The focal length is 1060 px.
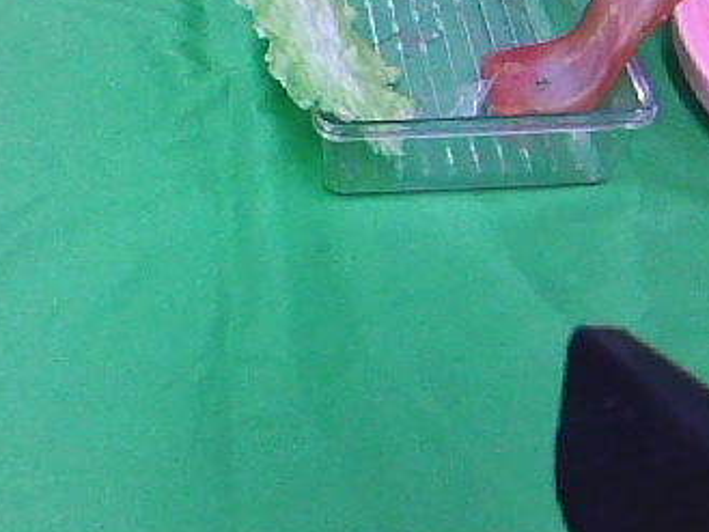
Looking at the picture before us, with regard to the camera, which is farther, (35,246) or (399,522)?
(35,246)

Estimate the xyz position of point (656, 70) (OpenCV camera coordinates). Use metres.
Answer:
(0.139, -0.092, 0.507)

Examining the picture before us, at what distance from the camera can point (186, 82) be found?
1.581 ft

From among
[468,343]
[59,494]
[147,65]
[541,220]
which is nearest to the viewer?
[59,494]

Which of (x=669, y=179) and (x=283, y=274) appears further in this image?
(x=669, y=179)

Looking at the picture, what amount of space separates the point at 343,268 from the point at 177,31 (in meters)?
0.156

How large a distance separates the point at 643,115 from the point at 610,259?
0.195 ft

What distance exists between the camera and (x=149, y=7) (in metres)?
0.508

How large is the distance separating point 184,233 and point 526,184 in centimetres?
14.6

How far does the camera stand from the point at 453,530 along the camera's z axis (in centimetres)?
37.6

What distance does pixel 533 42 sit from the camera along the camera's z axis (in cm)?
51.1

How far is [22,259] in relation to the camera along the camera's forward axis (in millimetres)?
421

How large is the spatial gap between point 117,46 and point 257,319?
166 mm

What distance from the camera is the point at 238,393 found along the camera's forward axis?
1.302 feet

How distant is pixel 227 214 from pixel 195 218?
1.4 cm

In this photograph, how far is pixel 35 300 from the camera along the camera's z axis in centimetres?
41.2

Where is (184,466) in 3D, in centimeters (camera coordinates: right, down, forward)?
(-6.0, 7.0, 38.0)

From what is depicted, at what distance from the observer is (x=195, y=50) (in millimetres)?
494

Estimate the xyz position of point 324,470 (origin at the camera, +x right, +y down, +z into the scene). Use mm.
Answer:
(-11, 70, 383)

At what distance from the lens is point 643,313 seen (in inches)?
16.97

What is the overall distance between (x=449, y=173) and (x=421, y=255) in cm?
3.7

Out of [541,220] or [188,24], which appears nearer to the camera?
[541,220]

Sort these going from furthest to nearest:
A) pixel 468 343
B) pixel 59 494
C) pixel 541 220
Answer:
pixel 541 220 → pixel 468 343 → pixel 59 494
